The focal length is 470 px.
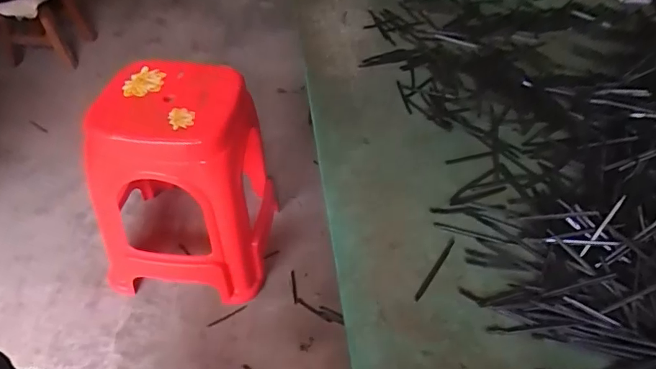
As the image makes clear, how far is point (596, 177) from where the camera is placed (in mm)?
647

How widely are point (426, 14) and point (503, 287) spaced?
25.65 inches

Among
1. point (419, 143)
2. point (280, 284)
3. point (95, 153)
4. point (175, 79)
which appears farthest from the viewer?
point (280, 284)

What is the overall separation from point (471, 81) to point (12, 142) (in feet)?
4.985

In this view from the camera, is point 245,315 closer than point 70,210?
Yes

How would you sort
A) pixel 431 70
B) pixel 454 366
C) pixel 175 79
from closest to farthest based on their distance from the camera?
pixel 454 366
pixel 431 70
pixel 175 79

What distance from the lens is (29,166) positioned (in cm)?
151.2

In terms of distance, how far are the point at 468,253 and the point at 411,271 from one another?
0.253ft

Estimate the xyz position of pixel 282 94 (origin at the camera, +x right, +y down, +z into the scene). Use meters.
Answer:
(-0.160, -0.317, 1.680)

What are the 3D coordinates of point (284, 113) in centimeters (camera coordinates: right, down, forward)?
(-14.4, -23.5, 157.0)

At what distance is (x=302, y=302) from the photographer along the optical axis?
3.878 feet

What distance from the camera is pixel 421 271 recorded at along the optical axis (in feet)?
1.796

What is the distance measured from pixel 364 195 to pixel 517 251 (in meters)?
0.196

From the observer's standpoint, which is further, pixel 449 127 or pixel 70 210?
pixel 70 210

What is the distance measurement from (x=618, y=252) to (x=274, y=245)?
0.922 metres

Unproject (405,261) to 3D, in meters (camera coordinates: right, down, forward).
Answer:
(0.091, 0.090, 0.555)

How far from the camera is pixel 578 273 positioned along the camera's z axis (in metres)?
0.536

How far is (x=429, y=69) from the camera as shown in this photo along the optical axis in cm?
84.2

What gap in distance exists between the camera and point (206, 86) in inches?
43.93

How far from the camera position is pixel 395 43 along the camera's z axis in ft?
2.862

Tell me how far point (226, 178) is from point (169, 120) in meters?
0.183

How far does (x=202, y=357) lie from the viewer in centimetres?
108.6
